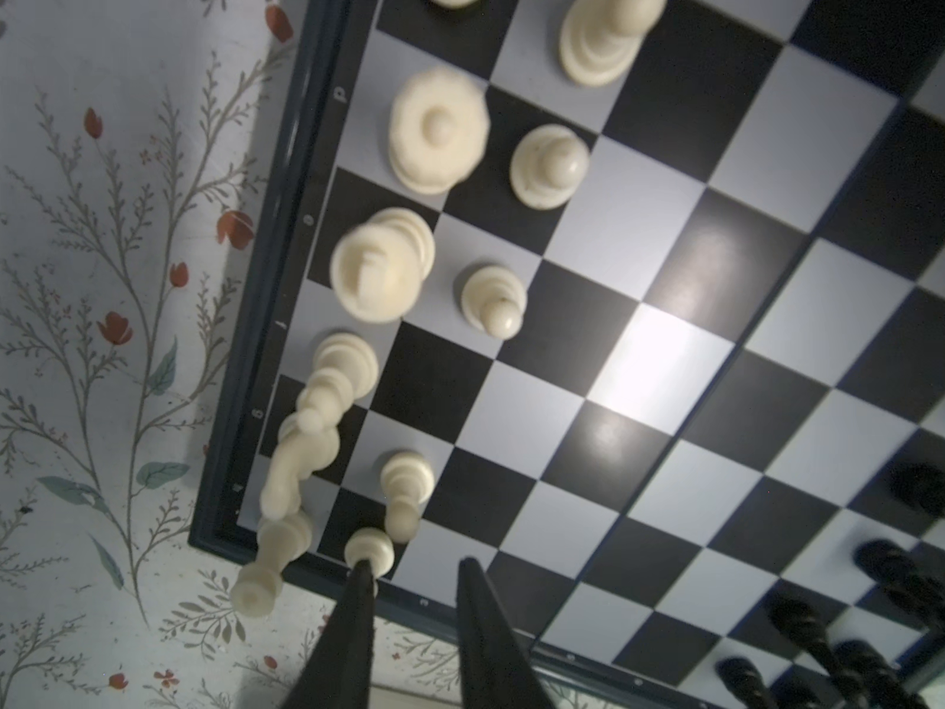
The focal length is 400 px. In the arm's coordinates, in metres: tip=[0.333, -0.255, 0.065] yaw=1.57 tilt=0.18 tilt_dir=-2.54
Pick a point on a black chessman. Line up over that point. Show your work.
Black chessman: pixel (793, 616)
Where the gripper would land: (418, 507)
Error right in the image ≈ 0.120 m
Error up in the image ≈ -0.036 m
Image right, in the arm's axes = (cos(yaw), sin(yaw)) = (cos(1.57), sin(1.57)) = (0.001, 1.000)
Image up, in the arm's axes = (-sin(yaw), cos(yaw)) = (-1.000, 0.001)
Move = error right · image right + error up · image up = 0.120 · (0.001, 1.000) + (-0.036) · (-1.000, 0.001) = (0.036, 0.120) m
New position = tip + move = (0.333, -0.255) + (0.036, 0.120) = (0.369, -0.135) m
Length of the move = √(0.036² + 0.120²) = 0.125 m
Lined up before moving (within 0.02 m)? 0.125 ≥ 0.02, so no
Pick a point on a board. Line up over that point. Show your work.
Board: pixel (663, 449)
Where the gripper would land: (418, 507)
Error right in the image ≈ 0.070 m
Error up in the image ≈ 0.019 m
Image right, in the arm's axes = (cos(yaw), sin(yaw)) = (cos(1.57), sin(1.57)) = (0.001, 1.000)
Image up, in the arm's axes = (-sin(yaw), cos(yaw)) = (-1.000, 0.001)
Move = error right · image right + error up · image up = 0.070 · (0.001, 1.000) + 0.019 · (-1.000, 0.001) = (-0.019, 0.070) m
New position = tip + move = (0.333, -0.255) + (-0.019, 0.070) = (0.314, -0.185) m
Length of the move = √((-0.019)² + 0.070²) = 0.073 m
Lined up before moving (within 0.02 m)? 0.073 ≥ 0.02, so no
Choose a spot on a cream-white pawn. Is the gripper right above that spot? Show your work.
Cream-white pawn: pixel (281, 535)
Where the gripper would land: (418, 507)
Error right in the image ≈ -0.041 m
Error up in the image ≈ -0.008 m
Image right, in the arm's axes = (cos(yaw), sin(yaw)) = (cos(1.57), sin(1.57)) = (0.001, 1.000)
Image up, in the arm's axes = (-sin(yaw), cos(yaw)) = (-1.000, 0.001)
Move = error right · image right + error up · image up = -0.041 · (0.001, 1.000) + (-0.008) · (-1.000, 0.001) = (0.008, -0.041) m
New position = tip + move = (0.333, -0.255) + (0.008, -0.041) = (0.341, -0.296) m
Length of the move = √(0.008² + (-0.041)²) = 0.042 m
Lined up (within 0.02 m)? 0.042 ≥ 0.02, so no
